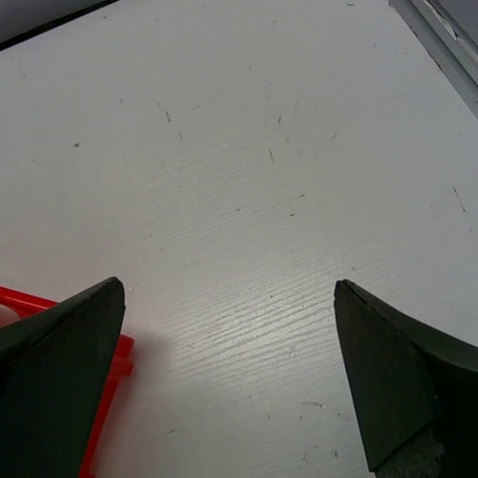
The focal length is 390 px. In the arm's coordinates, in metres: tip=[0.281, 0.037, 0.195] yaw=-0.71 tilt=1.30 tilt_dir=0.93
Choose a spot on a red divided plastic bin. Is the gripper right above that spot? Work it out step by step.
Red divided plastic bin: at (24, 304)
Spot straight below the gripper: (288, 354)
Gap right in the picture ≈ -0.187 m
Gap up in the picture ≈ 0.028 m
Picture right, in the arm's axes = (cos(yaw), sin(yaw)) = (cos(-0.71), sin(-0.71)) = (0.758, -0.652)
Picture up, in the arm's axes = (-sin(yaw), cos(yaw)) = (0.652, 0.758)
Move = gap right × picture right + gap up × picture up = -0.187 × (0.758, -0.652) + 0.028 × (0.652, 0.758) = (-0.123, 0.143) m
New position = tip + move = (0.281, 0.037) + (-0.123, 0.143) = (0.158, 0.180) m
Length of the move = √((-0.123)² + 0.143²) = 0.189 m
Lined up (within 0.02 m)? 0.189 ≥ 0.02, so no
